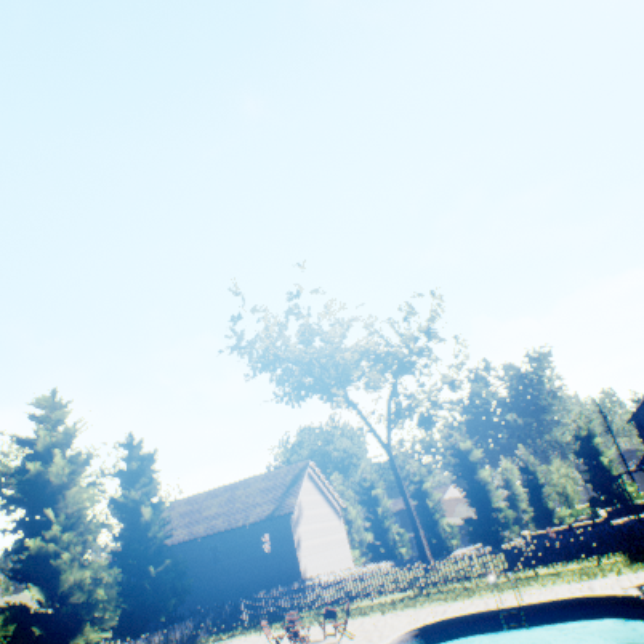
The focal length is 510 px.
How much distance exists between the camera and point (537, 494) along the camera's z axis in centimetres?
5040

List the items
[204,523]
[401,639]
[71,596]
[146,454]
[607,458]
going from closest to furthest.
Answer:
[401,639], [71,596], [146,454], [204,523], [607,458]

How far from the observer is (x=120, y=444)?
31.9 metres

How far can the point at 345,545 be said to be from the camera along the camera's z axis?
4703cm

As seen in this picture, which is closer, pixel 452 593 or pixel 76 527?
pixel 452 593

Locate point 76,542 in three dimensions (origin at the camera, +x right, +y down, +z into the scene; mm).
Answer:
(-11963, 10660, 23612)

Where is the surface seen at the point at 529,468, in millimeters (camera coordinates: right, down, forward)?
(19844, 14339, 51508)

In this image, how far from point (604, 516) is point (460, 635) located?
844 inches

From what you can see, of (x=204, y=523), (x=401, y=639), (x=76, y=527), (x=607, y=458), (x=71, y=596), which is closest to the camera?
(x=401, y=639)

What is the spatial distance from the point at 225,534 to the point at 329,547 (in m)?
9.11

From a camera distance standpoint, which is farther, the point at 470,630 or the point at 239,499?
the point at 239,499

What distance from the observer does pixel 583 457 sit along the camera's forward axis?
50.2m

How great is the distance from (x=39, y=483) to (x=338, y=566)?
28738 millimetres

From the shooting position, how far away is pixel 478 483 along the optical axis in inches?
2054

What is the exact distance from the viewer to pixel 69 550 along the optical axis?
23488mm

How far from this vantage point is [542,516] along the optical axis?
49.9 metres

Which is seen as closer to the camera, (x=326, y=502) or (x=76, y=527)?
(x=76, y=527)

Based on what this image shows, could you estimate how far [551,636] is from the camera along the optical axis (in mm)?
16818

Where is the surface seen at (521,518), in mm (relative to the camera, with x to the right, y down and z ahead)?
(25357, 25486, 68266)

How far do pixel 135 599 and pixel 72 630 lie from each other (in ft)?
18.8

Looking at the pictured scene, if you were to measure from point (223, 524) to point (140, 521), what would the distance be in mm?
13378

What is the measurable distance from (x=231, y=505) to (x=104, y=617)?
72.8 ft

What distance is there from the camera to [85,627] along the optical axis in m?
21.6
